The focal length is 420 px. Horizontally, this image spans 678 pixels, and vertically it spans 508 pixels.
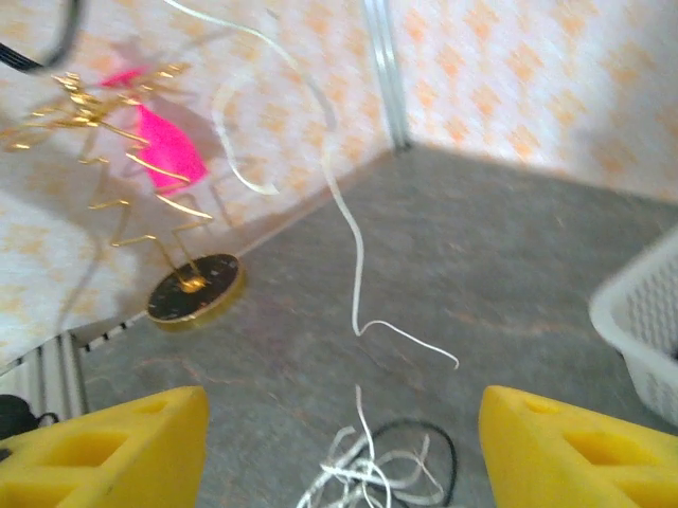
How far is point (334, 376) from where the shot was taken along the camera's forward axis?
45.1 cm

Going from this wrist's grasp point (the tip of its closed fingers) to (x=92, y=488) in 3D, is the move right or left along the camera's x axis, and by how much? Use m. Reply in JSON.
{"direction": "left", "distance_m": 0.034}

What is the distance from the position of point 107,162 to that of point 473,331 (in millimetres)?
559

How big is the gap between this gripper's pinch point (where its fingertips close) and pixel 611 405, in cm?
35.5

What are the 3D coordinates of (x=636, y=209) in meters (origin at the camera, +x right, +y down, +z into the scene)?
(0.379, -0.054, 0.530)

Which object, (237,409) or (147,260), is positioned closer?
(237,409)

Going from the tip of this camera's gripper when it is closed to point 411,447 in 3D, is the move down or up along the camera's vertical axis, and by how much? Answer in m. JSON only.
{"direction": "down", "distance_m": 0.140}

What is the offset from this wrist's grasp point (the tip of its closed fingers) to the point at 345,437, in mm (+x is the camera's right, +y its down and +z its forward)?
(2, 142, 297)

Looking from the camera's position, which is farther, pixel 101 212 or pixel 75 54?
pixel 101 212

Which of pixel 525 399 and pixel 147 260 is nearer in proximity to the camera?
pixel 525 399

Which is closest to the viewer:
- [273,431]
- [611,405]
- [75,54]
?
[611,405]

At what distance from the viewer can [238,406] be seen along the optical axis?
0.45 metres

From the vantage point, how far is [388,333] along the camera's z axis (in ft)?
1.57

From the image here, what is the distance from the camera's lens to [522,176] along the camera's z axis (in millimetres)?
663

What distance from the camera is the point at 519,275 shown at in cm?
49.4

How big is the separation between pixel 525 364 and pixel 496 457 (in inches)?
13.92

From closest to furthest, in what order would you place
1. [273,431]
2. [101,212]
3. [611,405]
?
1. [611,405]
2. [273,431]
3. [101,212]

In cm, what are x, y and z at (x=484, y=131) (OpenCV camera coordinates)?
(25.1, -21.2, 73.4)

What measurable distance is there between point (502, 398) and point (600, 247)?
1.635 feet

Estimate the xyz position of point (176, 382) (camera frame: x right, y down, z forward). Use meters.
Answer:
(-0.205, 0.163, 0.507)

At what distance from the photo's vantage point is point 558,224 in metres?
0.55

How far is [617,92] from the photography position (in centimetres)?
52.9

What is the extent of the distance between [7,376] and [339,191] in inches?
23.86

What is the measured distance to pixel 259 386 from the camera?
467 millimetres

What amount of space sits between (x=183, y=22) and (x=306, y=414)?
0.57 m

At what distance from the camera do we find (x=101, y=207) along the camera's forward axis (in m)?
0.63

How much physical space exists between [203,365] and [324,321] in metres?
0.16
